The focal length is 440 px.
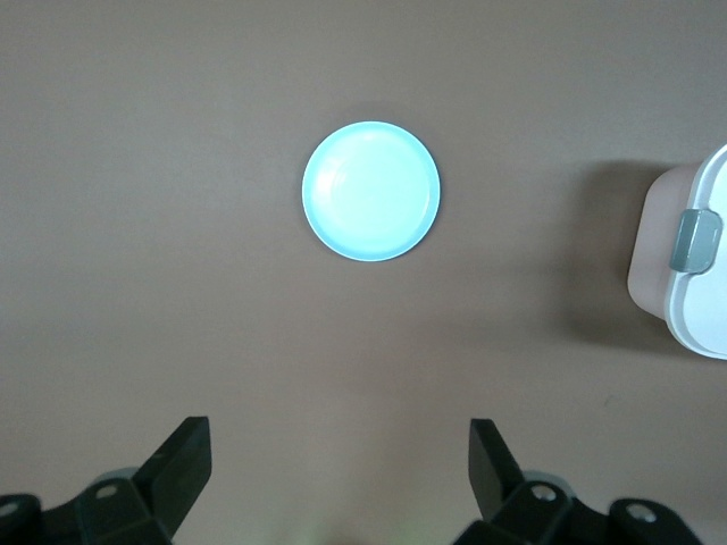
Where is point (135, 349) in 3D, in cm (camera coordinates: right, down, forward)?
(-34.9, 10.8, 66.1)

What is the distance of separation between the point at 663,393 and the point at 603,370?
95 mm

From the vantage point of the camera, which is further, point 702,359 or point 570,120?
point 702,359

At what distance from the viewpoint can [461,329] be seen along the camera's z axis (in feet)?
2.077

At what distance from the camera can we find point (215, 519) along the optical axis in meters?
0.699

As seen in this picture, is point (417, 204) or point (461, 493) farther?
point (461, 493)

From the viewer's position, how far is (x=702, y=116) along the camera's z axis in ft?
1.882

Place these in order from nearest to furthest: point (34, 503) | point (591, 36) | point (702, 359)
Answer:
point (34, 503) → point (591, 36) → point (702, 359)

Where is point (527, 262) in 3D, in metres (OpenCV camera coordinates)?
(0.224, -0.020, 0.614)

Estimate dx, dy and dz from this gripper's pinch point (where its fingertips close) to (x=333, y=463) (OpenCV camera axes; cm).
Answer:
(-4.1, 22.4, 51.0)

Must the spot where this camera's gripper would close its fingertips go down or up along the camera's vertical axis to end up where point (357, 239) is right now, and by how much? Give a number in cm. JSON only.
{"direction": "up", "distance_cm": 11.6}

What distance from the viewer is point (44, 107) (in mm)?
612

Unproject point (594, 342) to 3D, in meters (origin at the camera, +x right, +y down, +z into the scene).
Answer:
(0.326, 0.093, 0.626)

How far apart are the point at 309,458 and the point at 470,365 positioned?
0.285 metres

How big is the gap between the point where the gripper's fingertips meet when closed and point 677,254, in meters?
0.452

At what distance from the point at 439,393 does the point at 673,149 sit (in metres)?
0.461

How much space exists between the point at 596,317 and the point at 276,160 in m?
0.501

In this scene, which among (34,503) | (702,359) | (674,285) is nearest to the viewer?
(34,503)

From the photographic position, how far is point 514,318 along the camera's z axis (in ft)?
2.057

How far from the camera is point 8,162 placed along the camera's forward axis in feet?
2.055

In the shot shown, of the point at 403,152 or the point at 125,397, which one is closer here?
the point at 403,152

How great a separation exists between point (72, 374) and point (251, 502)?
34.2 centimetres

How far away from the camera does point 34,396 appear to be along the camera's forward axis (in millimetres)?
681

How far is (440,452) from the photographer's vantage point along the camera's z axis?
0.663 metres

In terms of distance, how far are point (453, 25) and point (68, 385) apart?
0.767m

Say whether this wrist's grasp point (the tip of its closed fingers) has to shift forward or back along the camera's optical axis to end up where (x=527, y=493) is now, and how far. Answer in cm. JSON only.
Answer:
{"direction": "back", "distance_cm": 5.9}

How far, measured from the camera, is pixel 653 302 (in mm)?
533
